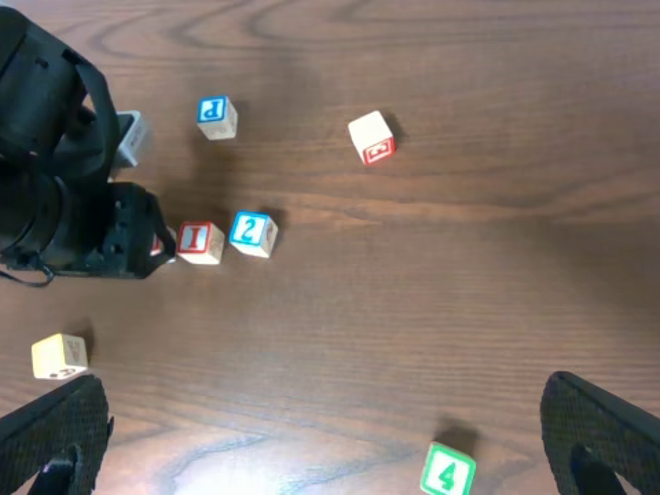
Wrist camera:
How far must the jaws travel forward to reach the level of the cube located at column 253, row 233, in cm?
About 27.9 centimeters, forward only.
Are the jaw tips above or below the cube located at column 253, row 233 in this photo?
In the photo, the jaw tips are below the cube located at column 253, row 233.
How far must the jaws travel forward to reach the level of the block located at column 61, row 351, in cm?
About 23.5 centimeters, forward only.
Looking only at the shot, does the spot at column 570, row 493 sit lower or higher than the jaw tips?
In the shot, the spot at column 570, row 493 appears lower than the jaw tips.
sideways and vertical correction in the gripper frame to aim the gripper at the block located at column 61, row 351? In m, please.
The alignment correction needed for the block located at column 61, row 351 in the gripper frame is 0.222 meters left and 0.170 meters down.
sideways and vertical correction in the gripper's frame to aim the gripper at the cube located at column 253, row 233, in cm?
To center the cube located at column 253, row 233 on the tool axis, the gripper moves 5.6 centimeters left and 7.7 centimeters down.
